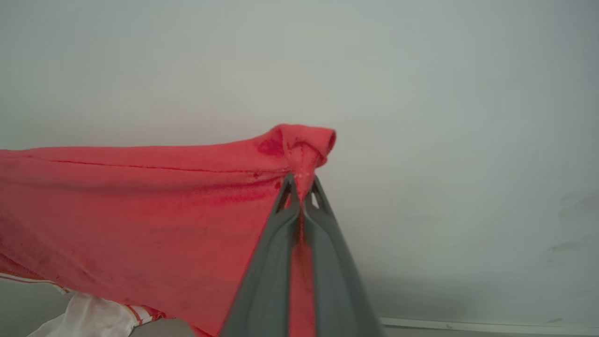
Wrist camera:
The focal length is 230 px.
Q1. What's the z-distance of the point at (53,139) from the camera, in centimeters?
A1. Its depth is about 27.8 cm.

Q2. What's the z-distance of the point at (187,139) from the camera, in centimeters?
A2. Its depth is about 26.0 cm.

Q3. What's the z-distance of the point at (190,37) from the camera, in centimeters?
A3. Its depth is about 20.3 cm.

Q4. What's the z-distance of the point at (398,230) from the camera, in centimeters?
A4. Its depth is about 32.3 cm.

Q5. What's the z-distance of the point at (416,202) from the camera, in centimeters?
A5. Its depth is about 29.0 cm.

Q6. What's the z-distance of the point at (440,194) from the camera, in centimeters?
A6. Its depth is about 28.0 cm.

